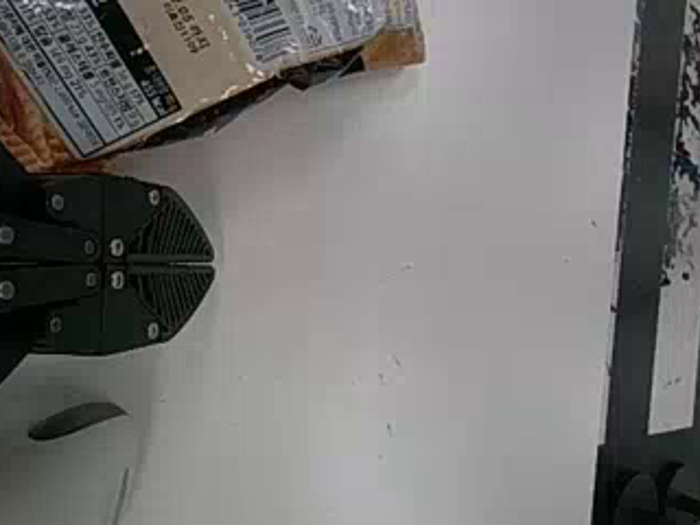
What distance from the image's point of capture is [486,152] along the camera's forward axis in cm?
29.9

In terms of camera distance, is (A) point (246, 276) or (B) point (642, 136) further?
(B) point (642, 136)

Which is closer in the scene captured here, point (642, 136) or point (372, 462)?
point (372, 462)

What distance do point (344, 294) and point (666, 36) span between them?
2274 millimetres

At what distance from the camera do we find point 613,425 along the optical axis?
5.803 feet

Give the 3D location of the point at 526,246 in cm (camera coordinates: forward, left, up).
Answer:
(32.2, -12.0, 1.1)

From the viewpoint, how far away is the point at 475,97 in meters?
0.292

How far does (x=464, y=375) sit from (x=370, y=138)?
15.5cm

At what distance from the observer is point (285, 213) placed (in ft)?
0.750

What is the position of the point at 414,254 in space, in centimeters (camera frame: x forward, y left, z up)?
(27.1, -3.7, 0.4)

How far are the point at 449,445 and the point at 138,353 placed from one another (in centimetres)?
19.1

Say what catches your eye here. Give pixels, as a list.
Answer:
- bag (206, 66)

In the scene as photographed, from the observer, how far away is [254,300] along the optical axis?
222mm

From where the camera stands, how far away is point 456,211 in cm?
28.7

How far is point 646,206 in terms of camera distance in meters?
1.834

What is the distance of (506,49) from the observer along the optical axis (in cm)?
30.6

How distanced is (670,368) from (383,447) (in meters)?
2.222

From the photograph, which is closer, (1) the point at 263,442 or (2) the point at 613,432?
(1) the point at 263,442
